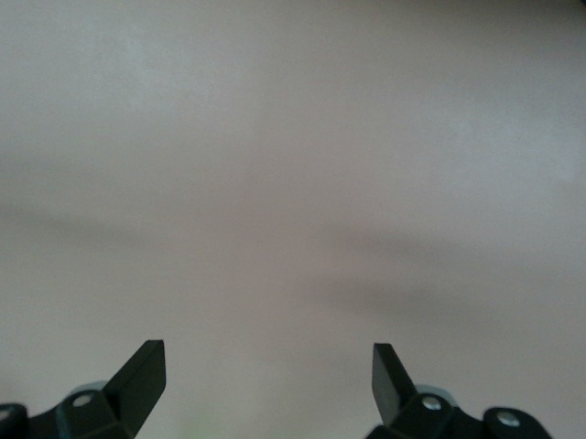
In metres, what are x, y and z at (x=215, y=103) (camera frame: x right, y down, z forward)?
(-0.115, -0.168, 0.508)

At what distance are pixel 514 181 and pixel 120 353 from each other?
0.698 meters

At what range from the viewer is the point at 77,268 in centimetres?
56.0

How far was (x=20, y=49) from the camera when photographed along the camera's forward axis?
48.7 centimetres

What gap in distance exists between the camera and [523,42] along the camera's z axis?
49.8 centimetres

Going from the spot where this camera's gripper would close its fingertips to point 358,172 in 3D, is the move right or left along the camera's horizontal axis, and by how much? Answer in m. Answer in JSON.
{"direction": "right", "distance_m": 0.106}

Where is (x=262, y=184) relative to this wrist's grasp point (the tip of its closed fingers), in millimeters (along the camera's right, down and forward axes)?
(-39, -115, 370)

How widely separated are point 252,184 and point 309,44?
21.3 cm

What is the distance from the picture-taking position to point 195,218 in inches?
21.45

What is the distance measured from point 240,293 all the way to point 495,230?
420mm

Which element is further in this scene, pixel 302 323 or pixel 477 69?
pixel 302 323

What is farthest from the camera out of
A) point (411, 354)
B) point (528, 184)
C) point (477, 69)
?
point (411, 354)

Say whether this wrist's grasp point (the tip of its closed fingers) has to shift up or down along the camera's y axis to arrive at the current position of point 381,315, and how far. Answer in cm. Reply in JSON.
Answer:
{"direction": "down", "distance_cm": 9.9}

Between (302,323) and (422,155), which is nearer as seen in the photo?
(422,155)

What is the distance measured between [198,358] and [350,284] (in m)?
0.287

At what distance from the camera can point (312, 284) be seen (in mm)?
574

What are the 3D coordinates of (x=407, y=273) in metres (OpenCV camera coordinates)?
(0.182, 0.086, 0.572)

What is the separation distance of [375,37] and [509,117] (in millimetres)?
231

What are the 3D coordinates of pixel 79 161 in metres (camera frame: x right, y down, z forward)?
(-0.321, -0.089, 0.522)

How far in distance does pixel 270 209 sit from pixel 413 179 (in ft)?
0.729

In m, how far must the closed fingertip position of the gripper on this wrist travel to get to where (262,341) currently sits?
0.457

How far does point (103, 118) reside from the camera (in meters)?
0.509

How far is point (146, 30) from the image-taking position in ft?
1.589

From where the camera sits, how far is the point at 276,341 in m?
0.596

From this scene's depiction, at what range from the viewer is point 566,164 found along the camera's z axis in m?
0.538

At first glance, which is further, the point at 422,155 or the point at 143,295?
the point at 143,295

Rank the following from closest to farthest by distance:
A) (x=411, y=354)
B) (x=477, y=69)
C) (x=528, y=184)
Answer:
(x=477, y=69) → (x=528, y=184) → (x=411, y=354)
